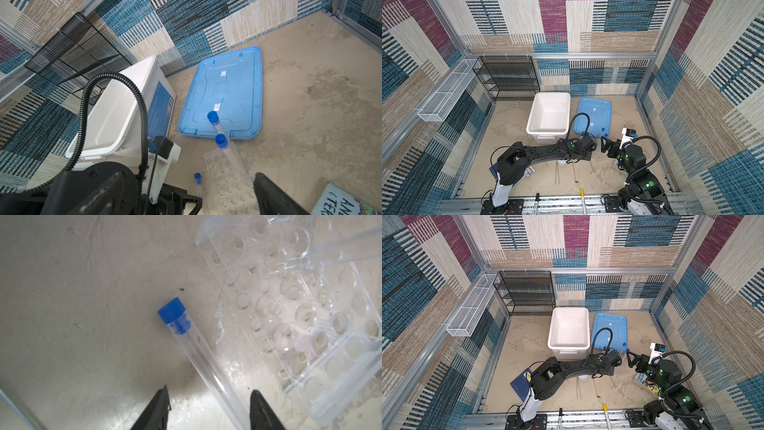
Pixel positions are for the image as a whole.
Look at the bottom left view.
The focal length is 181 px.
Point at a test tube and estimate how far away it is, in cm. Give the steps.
Location: (201, 357)
Endpoints: (203, 380), (220, 368)
Size in pixels = √((220 − 203)² + (380 − 368)²) = 21 px
True size ≈ 1.5 cm
Depth = focal length × true size / size in pixels = 181 × 1.5 / 21 = 12.9 cm
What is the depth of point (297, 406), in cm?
14.7
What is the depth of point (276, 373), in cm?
14.1
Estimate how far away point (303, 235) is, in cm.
14.4
